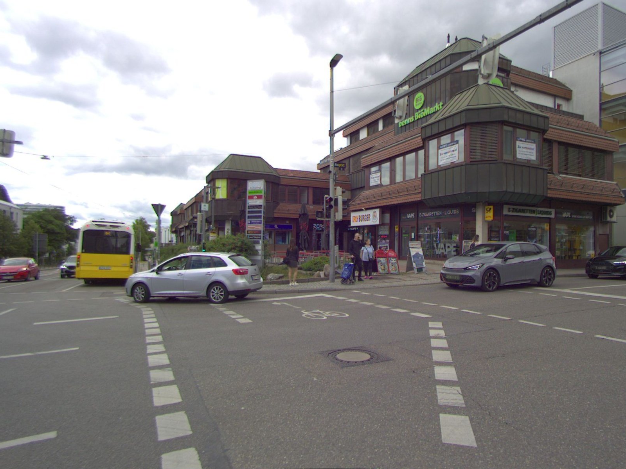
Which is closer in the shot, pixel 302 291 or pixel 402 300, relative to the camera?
pixel 402 300

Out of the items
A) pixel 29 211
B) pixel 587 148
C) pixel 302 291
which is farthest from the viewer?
pixel 29 211

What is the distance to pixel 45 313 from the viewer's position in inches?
371

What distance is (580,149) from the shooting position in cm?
2184

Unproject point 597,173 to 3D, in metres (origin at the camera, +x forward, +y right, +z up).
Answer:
(23.33, 17.88, 3.71)

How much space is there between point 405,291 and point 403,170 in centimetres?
1449

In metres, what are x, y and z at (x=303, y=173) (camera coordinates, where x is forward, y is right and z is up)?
(38.79, -0.98, 5.85)

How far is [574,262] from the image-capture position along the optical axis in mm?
21605

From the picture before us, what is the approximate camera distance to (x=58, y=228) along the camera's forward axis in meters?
79.7

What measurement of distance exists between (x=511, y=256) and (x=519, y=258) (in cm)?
42

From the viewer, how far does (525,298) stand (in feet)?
31.1

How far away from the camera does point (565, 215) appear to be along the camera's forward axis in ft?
70.1

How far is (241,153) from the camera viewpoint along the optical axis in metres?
36.9

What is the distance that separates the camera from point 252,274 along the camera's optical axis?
11068mm

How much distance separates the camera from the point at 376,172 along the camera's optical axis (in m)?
27.1

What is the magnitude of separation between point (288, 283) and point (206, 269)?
378 cm

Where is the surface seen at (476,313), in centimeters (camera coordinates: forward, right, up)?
(776, 337, -157)

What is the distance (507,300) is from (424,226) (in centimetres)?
1376

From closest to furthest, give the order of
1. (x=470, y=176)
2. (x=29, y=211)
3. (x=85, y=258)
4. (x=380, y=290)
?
(x=380, y=290), (x=470, y=176), (x=85, y=258), (x=29, y=211)

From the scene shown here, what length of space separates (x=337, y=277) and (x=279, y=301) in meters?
4.94

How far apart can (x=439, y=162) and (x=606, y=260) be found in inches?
336

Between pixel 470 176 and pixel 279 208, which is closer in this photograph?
pixel 470 176

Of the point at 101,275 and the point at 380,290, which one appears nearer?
the point at 380,290
